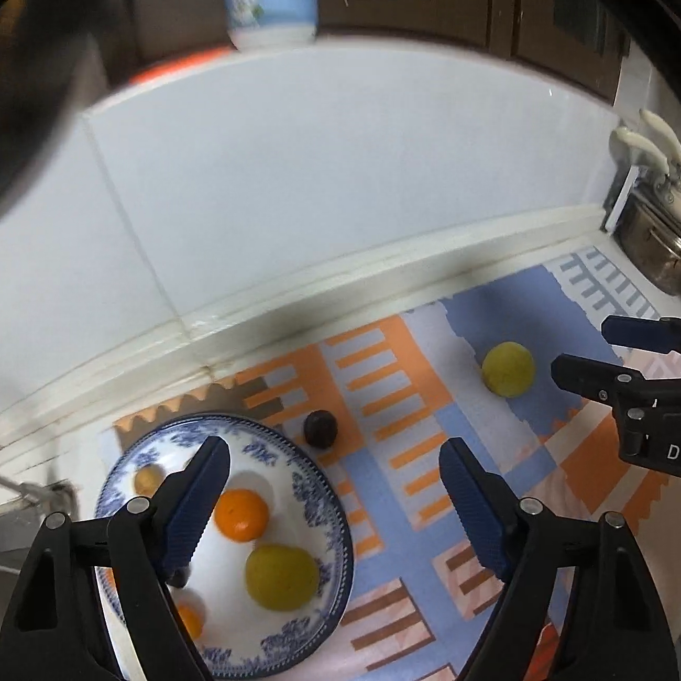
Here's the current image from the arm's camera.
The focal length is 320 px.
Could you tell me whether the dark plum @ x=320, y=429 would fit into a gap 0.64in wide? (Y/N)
N

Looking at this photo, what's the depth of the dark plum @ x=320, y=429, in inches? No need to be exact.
Around 9in

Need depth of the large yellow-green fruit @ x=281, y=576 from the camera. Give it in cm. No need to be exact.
Around 16cm

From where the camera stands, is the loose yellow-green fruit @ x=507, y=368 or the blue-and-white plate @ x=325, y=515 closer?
The blue-and-white plate

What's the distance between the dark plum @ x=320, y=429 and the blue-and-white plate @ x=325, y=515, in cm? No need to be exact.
Around 6cm

